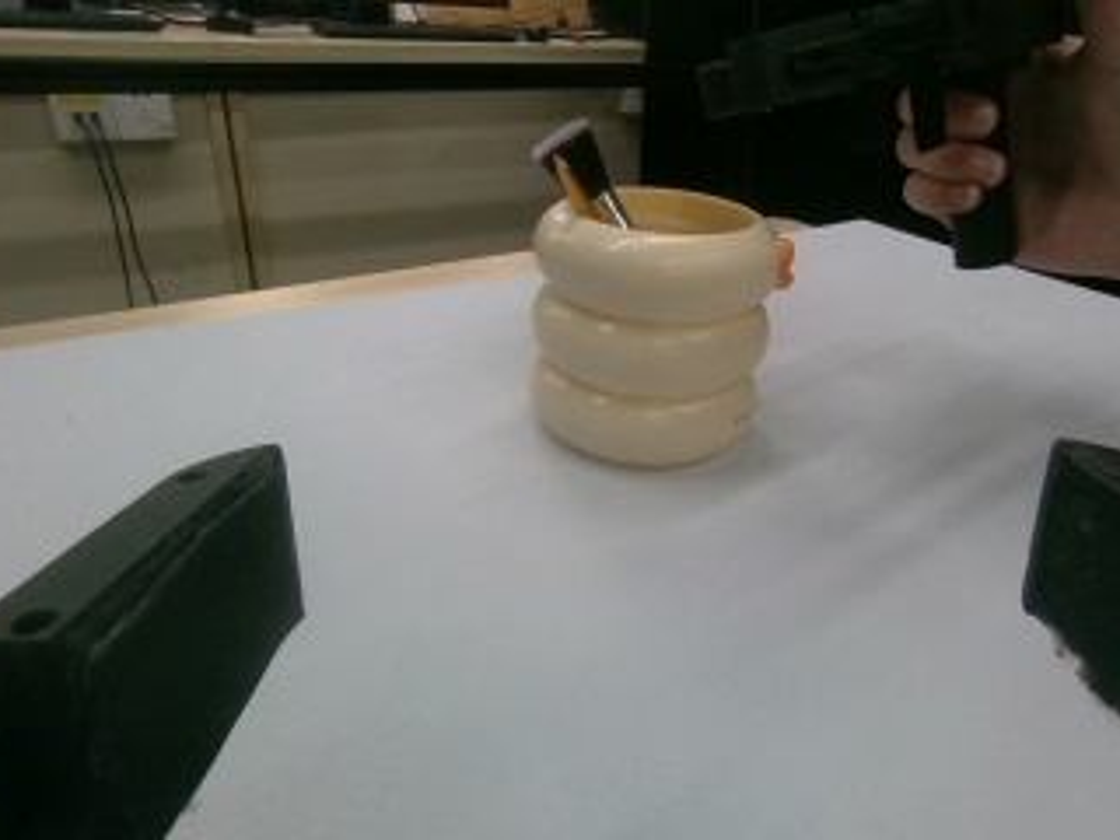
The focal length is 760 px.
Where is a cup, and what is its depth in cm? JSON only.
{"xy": [649, 306], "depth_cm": 28.2}
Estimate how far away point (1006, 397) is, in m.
0.41
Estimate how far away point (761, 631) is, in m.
0.24
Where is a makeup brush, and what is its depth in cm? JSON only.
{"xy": [572, 148], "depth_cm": 29.1}
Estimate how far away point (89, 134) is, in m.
1.23
